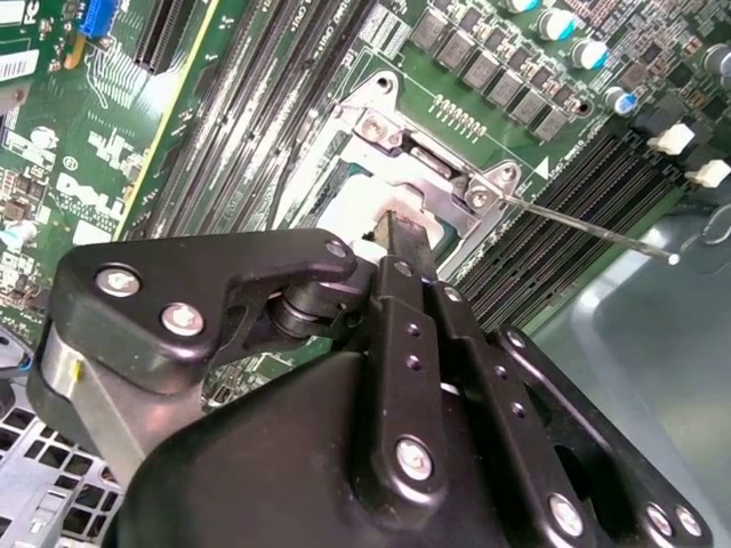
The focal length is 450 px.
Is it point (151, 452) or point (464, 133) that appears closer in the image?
point (151, 452)

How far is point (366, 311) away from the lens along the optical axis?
12.0 centimetres

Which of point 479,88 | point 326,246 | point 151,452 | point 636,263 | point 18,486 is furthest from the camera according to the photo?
point 18,486

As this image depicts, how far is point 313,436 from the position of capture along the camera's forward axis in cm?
6.9

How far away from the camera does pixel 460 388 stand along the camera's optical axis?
0.098 metres

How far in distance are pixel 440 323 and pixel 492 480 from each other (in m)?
0.045

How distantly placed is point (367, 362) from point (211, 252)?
38 mm

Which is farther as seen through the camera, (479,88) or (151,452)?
(479,88)

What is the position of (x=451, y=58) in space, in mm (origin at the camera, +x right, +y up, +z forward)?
(27, 66, 141)

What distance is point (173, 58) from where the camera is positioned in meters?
0.147

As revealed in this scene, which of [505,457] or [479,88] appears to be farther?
[479,88]

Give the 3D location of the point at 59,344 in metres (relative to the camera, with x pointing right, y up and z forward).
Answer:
(-0.049, -0.012, 0.072)

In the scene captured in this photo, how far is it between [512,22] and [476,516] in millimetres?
140

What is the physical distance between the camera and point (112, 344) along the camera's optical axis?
0.222 feet

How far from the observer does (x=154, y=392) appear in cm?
7.0

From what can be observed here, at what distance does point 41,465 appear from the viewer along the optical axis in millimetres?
238

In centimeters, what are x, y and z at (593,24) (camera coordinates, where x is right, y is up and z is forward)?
(7.2, 7.8, 14.1)

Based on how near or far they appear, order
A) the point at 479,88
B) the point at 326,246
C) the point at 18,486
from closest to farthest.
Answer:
the point at 326,246, the point at 479,88, the point at 18,486

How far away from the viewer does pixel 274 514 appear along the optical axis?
5.6cm

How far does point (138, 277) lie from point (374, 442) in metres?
0.047

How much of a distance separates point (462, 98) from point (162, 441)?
0.453 ft

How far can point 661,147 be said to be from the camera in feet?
0.479

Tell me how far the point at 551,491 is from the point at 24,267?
0.218 m
